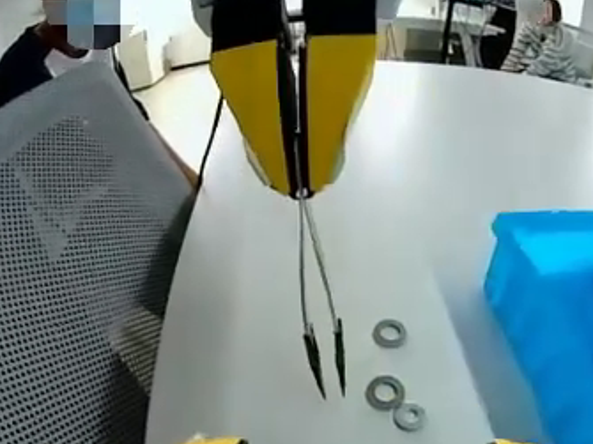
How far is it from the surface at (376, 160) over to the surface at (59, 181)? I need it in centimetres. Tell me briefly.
The distance of the surface at (376, 160) from the surface at (59, 181) is about 28.4 cm.
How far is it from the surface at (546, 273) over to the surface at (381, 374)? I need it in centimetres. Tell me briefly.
The distance of the surface at (546, 273) from the surface at (381, 374) is about 13.9 cm.
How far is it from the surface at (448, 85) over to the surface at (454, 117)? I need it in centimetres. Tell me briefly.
The distance of the surface at (448, 85) from the surface at (454, 117) is about 18.1 cm.
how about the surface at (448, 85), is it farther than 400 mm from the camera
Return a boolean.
True
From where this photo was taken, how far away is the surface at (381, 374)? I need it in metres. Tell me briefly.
The depth of the surface at (381, 374) is 0.177 m.
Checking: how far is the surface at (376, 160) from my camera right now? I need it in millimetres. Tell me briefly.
The surface at (376, 160) lies at roughly 366 mm from the camera.
